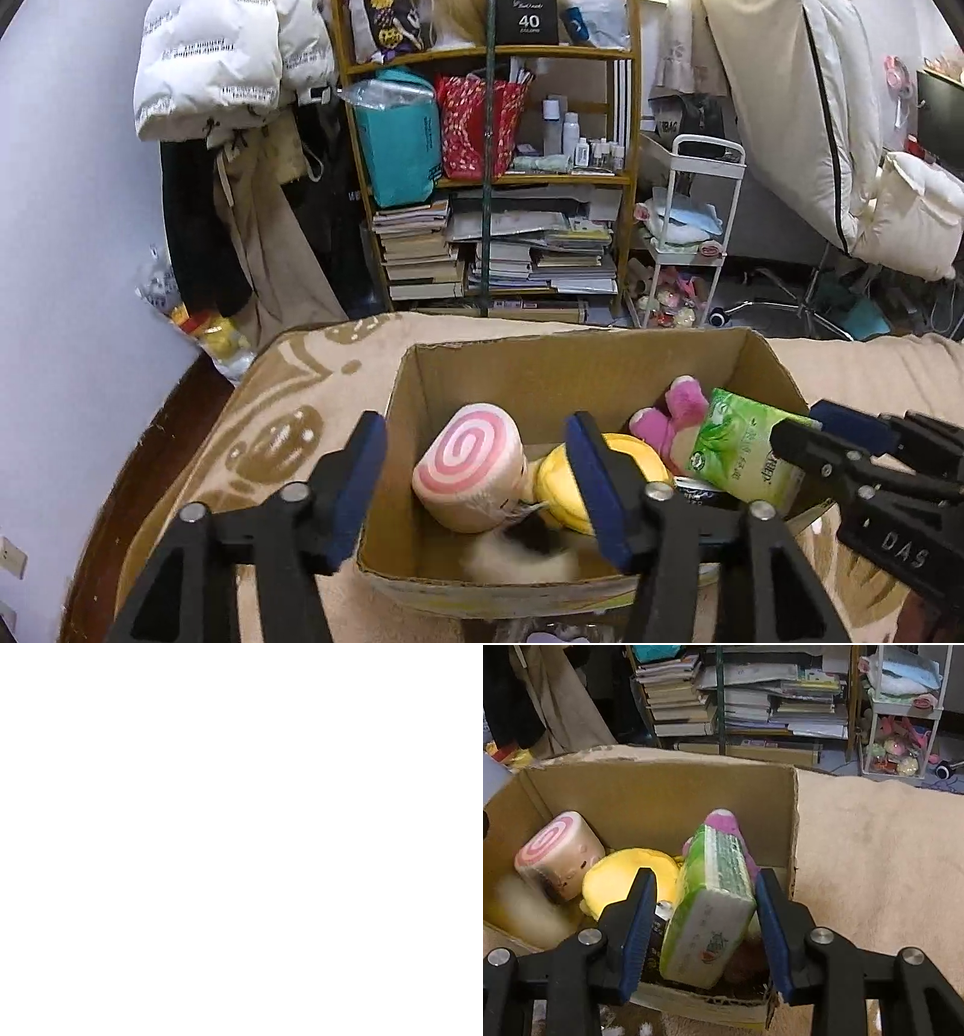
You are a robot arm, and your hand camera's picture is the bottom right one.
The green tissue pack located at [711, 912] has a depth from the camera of 0.098 metres.
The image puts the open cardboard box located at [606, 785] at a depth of 0.235 metres.
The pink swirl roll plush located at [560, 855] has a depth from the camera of 0.234 metres.
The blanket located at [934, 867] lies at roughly 0.245 metres from the camera.
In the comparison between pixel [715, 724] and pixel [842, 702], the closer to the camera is pixel [842, 702].
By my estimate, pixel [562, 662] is 0.768 metres from the camera.
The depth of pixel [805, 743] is 0.969 metres.
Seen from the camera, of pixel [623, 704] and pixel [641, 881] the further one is pixel [623, 704].
